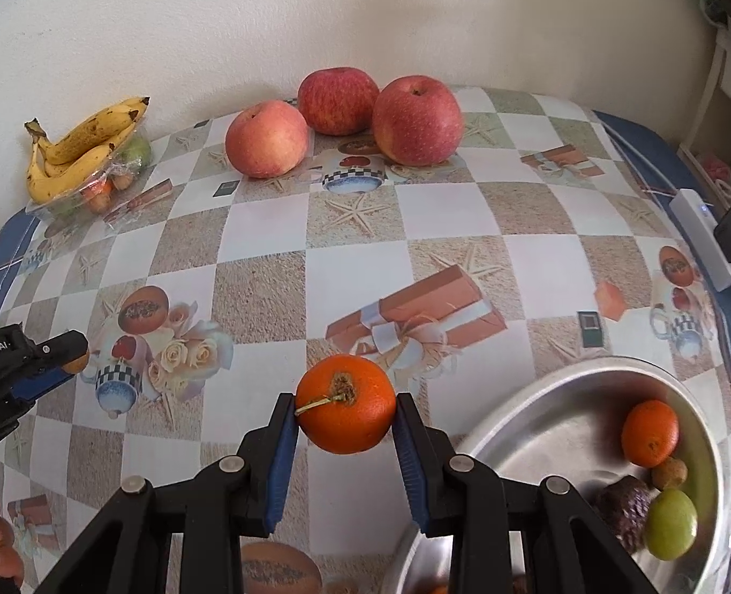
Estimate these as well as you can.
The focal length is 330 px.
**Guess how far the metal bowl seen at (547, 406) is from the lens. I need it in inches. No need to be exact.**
6 in

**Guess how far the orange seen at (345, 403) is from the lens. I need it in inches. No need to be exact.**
4 in

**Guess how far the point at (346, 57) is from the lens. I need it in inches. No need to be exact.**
13 in

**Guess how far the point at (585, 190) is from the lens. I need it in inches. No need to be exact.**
10 in

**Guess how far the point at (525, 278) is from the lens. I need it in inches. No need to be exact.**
8 in

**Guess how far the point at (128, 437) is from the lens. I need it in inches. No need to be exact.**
7 in

